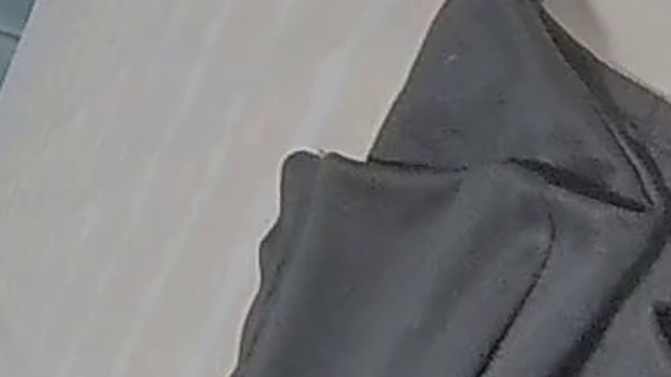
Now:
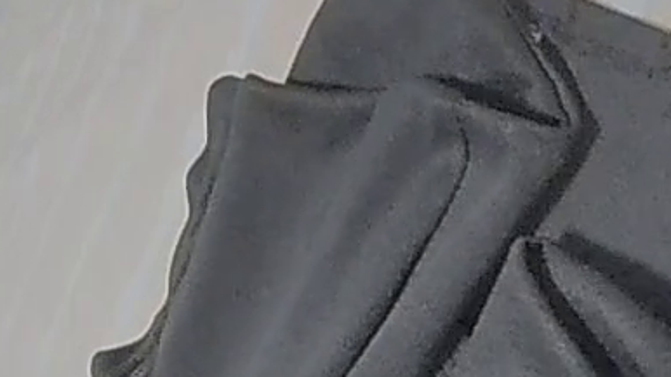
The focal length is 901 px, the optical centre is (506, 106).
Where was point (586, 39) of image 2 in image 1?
[665, 138]
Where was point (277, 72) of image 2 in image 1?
[356, 150]
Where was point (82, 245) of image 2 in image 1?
[143, 302]
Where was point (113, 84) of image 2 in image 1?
[175, 144]
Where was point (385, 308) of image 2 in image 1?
out of view
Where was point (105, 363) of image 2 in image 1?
out of view
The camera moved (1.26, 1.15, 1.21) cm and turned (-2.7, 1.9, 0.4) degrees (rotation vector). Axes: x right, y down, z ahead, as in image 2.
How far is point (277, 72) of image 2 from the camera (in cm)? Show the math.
Match in image 1: (356, 150)
Lens distortion: small
With the camera's turn undone = (356, 150) rotated by (2.7, -1.9, -0.4) degrees = (325, 109)
Disparity in x = 325 − 277 = 48 px
Pixels from centre = 325 − 506 = -181 px
Depth = (focal length × move right − pixels from centre × move ahead) / disparity = (901 × 1.26 − (-181) × 1.21) / 48 = (1135.26 − (-219.01)) / 48 = 1354.27 / 48 = 28.2 cm
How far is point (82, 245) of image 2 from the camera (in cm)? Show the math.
Match in image 1: (143, 302)
Lens distortion: too large to triangulate
Depth by eye ≈ 42.2 cm
